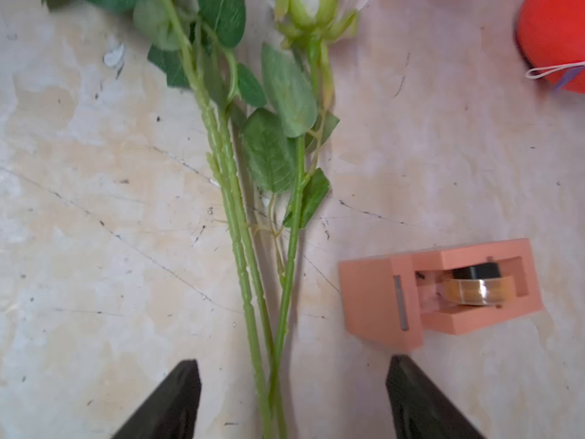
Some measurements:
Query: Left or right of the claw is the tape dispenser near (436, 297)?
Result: right
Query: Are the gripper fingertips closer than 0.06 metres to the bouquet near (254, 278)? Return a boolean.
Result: False
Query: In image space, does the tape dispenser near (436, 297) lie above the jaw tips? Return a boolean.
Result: True
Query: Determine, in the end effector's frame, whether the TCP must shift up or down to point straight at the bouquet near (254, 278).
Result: down
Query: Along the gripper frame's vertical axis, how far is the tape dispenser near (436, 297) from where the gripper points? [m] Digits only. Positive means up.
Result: -0.032
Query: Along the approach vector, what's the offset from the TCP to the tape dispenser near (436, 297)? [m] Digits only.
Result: 0.078
